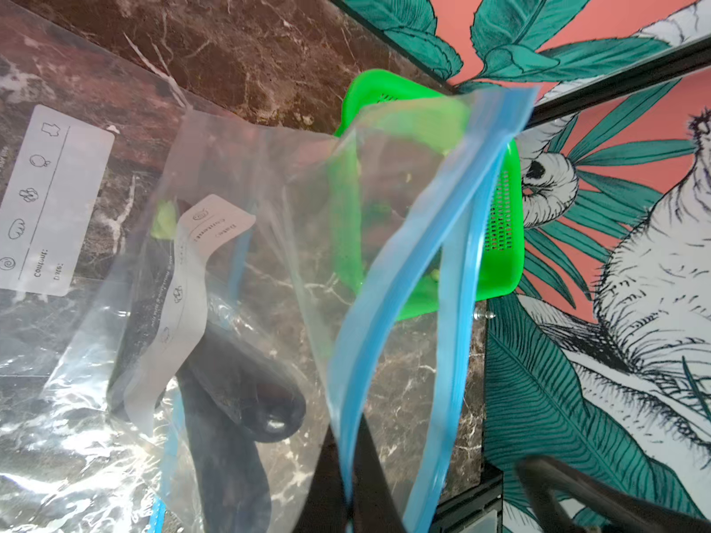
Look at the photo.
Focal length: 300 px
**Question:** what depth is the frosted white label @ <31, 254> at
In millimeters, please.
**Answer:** 238 millimeters from the camera.

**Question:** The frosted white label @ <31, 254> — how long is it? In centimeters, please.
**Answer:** My estimate is 13.9 centimeters.

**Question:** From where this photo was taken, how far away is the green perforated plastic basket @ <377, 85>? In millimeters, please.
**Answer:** Roughly 336 millimeters from the viewpoint.

